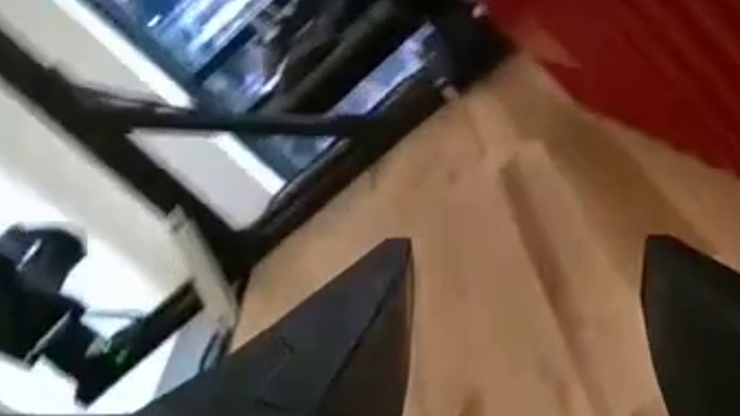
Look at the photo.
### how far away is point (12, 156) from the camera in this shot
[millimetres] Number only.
3628

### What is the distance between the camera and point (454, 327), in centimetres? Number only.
44.1

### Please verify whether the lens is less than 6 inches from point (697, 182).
No.

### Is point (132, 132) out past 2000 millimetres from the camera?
No.

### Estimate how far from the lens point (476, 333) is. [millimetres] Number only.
420

